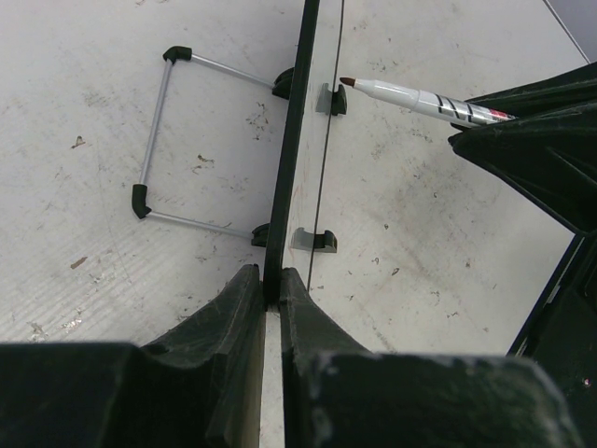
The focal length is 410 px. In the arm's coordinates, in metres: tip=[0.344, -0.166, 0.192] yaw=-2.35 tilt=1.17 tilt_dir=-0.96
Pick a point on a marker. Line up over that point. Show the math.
Marker: at (437, 106)
Going straight down, the gripper lands at: (189, 304)
Gap right in the picture: about 0.071 m
Gap up in the picture: about 0.077 m
Picture right, in the arm's axes = (cos(yaw), sin(yaw)) = (cos(-2.35), sin(-2.35)) = (-0.703, -0.711)
Picture up, in the arm's axes = (-sin(yaw), cos(yaw)) = (0.711, -0.703)
Move = gap right * picture right + gap up * picture up = 0.071 * (-0.703, -0.711) + 0.077 * (0.711, -0.703) = (0.005, -0.105) m
Target = tip + move = (0.344, -0.166) + (0.005, -0.105) = (0.349, -0.271) m
Distance to move = sqrt(0.005^2 + (-0.105)^2) = 0.105 m
Lined up to begin with (within 0.02 m)? 0.105 >= 0.02, so no
